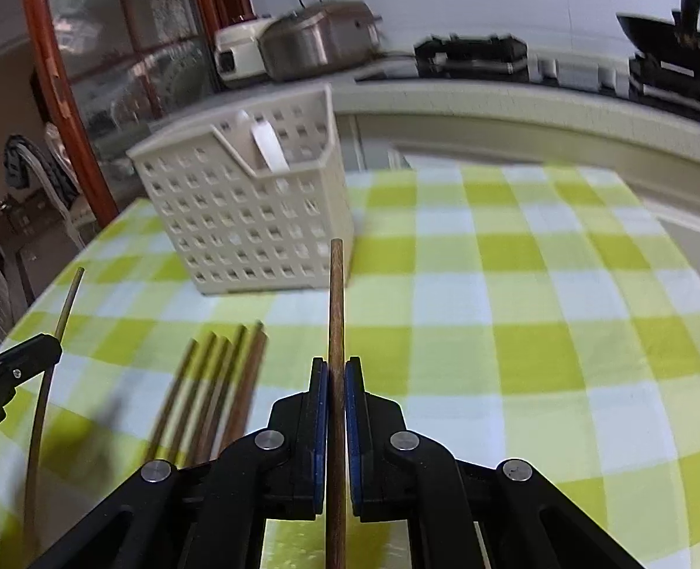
how far away is the point at (133, 440) from the camera in this shot
In centimeters, please.
Answer:
It's roughly 20.0 centimeters from the lens.
Who is nearer to the camera, the point at (222, 489) or the point at (198, 82)?
Answer:
Closer: the point at (222, 489)
Need the closer of the point at (471, 19) and the point at (251, 269) to the camera.
Answer:
The point at (251, 269).
